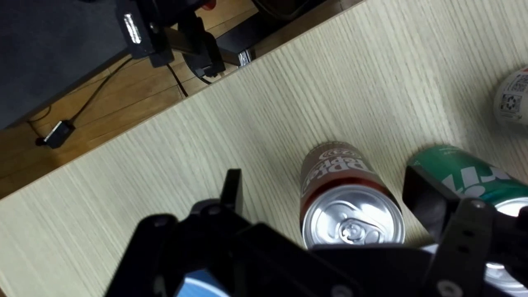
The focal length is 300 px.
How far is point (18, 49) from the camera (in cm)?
25.9
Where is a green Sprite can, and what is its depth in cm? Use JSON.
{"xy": [470, 173], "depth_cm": 18.6}
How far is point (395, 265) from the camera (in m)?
0.089
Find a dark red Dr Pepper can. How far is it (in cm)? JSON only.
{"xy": [338, 173], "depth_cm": 17.2}
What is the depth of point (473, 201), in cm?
12.0
